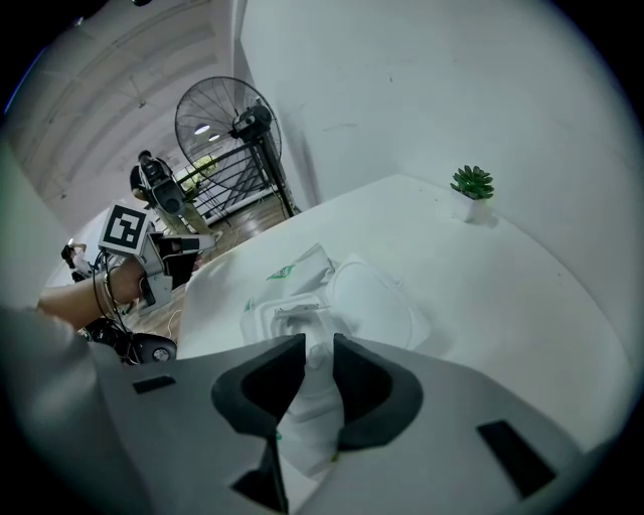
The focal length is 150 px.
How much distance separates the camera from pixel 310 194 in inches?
45.41

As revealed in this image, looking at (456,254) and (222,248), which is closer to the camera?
(456,254)

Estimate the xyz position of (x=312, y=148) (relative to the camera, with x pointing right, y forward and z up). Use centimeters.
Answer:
(-5.7, 73.2, 62.6)

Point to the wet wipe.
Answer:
[309,396]

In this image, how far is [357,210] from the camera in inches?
10.97

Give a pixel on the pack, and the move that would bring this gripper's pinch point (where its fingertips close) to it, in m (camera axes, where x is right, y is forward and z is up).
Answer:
(286, 303), offset (-0.026, 0.025, 0.015)

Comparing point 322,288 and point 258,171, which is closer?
point 322,288

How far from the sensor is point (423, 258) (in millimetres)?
176

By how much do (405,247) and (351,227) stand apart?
0.09 m

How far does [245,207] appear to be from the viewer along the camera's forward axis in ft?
8.58

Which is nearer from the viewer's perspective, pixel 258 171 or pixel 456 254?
pixel 456 254

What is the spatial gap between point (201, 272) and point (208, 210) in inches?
117.33

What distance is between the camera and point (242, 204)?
2.57 meters

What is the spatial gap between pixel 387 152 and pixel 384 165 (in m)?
0.04

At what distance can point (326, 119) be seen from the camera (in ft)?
1.62

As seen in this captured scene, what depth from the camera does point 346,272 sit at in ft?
0.43

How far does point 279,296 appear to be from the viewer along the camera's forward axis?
0.15 metres

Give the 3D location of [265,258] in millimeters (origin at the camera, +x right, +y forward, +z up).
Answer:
(-97, 246, 5)

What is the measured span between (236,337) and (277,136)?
1575mm
